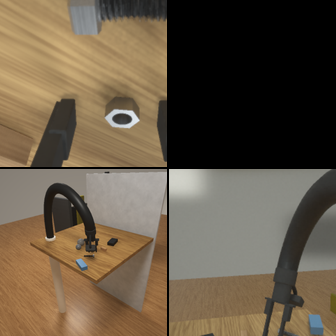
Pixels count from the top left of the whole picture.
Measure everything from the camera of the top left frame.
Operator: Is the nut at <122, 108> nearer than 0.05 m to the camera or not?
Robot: No
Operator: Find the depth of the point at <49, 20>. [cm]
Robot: 11.0 cm
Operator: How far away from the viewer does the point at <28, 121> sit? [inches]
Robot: 6.6 in
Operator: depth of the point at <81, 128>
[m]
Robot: 0.168 m
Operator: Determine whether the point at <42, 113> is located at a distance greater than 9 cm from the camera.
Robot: Yes
